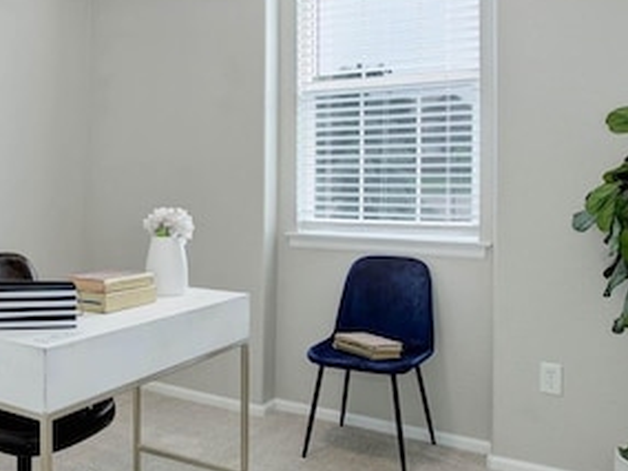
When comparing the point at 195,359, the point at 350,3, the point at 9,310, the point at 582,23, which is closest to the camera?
the point at 9,310

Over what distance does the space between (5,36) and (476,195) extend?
2587mm

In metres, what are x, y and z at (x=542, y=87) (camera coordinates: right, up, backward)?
(0.91, 0.62, -3.12)

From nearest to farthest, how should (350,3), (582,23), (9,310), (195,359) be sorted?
(9,310)
(195,359)
(582,23)
(350,3)

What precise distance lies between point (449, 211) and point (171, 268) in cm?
160

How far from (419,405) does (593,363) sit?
821 mm

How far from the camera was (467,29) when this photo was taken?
3433 mm

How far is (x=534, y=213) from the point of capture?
124 inches

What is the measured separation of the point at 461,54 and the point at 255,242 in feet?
4.48

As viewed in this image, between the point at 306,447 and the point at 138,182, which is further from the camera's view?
the point at 138,182

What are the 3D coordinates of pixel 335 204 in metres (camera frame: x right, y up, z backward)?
(0.09, 0.17, -3.79)

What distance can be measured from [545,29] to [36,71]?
262 cm

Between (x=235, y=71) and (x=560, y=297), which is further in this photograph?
(x=235, y=71)

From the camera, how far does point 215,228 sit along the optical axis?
12.6 ft

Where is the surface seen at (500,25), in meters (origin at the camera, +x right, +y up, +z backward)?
(0.76, 0.90, -3.16)

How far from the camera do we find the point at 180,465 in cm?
297

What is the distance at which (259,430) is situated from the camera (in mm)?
3529

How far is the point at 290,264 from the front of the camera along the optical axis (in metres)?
3.83

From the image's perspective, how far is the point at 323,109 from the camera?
3783 millimetres

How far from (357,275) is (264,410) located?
891 mm

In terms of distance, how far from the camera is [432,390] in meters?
3.54

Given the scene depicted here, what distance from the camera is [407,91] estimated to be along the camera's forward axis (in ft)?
11.8

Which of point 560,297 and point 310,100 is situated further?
point 310,100
